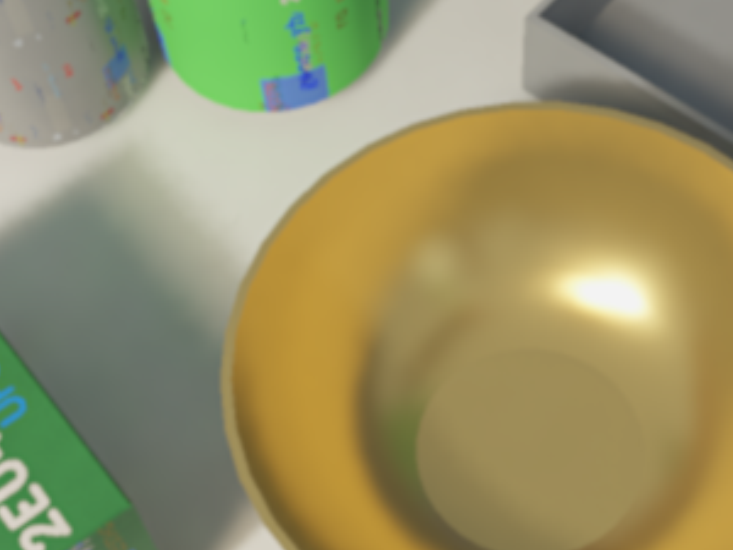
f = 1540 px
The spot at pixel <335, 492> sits 457 mm from the camera.
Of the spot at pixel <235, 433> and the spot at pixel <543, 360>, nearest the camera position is the spot at pixel <235, 433>.
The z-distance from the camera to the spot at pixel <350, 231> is 475 mm.
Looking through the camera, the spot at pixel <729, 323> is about 469 mm away.
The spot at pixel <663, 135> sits 459 mm from the camera.
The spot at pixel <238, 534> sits 473 mm from the camera.
